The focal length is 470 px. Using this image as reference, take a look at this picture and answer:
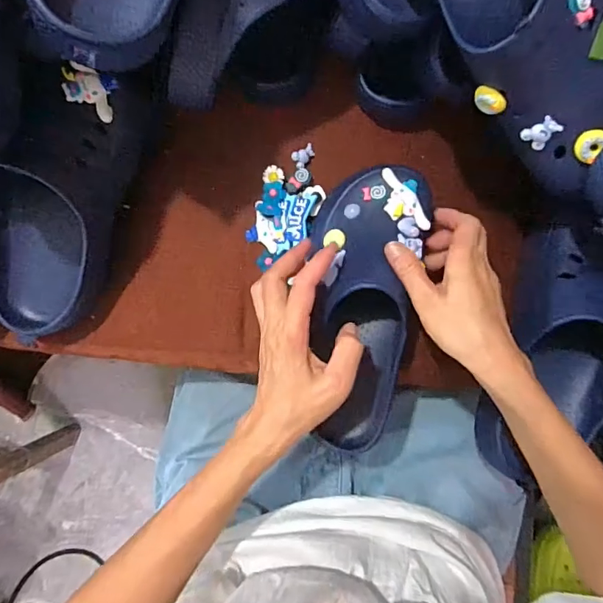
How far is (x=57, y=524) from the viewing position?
44.48 inches

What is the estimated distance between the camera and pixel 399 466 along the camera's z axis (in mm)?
551

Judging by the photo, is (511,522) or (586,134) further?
(511,522)

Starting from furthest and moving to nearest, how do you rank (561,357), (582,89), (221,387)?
(221,387), (561,357), (582,89)

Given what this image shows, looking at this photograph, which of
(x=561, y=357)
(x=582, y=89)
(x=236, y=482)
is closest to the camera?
(x=582, y=89)

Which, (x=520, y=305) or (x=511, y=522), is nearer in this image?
(x=520, y=305)

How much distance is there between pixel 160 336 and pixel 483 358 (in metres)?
0.306

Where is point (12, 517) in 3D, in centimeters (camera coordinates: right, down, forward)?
(-64.8, 47.5, 116.1)

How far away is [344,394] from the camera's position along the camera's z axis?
0.356 m

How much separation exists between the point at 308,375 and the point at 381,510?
23.1 cm

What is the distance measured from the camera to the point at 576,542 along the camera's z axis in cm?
36.4

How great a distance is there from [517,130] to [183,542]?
1.294 feet

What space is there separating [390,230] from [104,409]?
3.116ft

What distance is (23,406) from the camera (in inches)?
21.49

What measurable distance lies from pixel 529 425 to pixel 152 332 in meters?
0.344

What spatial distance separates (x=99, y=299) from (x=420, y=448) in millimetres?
383

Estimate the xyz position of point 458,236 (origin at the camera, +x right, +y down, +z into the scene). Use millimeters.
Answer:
(130, -55, 378)

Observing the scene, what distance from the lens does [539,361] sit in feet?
1.495

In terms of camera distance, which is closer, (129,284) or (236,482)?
(236,482)

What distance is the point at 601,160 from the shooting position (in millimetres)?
315

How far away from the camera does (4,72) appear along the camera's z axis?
0.350m

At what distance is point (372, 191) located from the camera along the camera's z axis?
42.0 cm

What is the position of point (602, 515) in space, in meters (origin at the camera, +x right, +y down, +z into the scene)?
(0.210, 0.145, 0.341)
